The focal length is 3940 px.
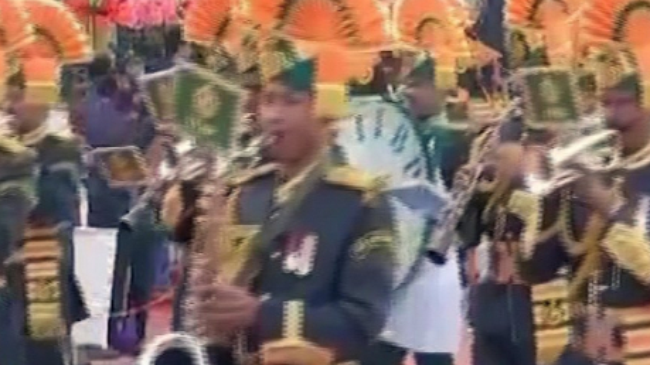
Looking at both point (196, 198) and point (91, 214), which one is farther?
point (91, 214)

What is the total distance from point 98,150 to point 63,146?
17.9 ft

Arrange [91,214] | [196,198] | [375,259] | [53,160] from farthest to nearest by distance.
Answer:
[91,214]
[53,160]
[196,198]
[375,259]

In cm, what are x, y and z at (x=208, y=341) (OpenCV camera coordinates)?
(-29, 40, 1000)

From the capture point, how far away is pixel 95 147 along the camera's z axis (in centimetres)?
2216

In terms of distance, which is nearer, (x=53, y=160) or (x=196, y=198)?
(x=196, y=198)

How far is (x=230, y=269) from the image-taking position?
9962 mm

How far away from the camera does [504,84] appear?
17.3 m

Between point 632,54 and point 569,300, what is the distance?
2.86 feet

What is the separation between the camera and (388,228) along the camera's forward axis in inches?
389

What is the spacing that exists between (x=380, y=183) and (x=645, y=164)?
5.44ft

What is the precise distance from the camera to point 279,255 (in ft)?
32.2

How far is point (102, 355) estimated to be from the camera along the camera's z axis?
21.3m

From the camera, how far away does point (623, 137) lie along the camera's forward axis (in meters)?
11.8

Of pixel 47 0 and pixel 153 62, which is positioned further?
pixel 153 62

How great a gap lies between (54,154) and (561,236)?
2898 millimetres

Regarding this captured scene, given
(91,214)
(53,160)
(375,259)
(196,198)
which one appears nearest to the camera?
(375,259)

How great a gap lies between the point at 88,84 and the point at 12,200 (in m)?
9.77

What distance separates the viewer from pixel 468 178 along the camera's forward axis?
49.2 ft

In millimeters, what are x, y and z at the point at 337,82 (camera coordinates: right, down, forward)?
(33, -257, 10140)

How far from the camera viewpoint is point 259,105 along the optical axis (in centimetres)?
1058

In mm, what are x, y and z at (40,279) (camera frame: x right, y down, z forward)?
(-1055, 360, 14597)

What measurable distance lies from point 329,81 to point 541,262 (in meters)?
3.00
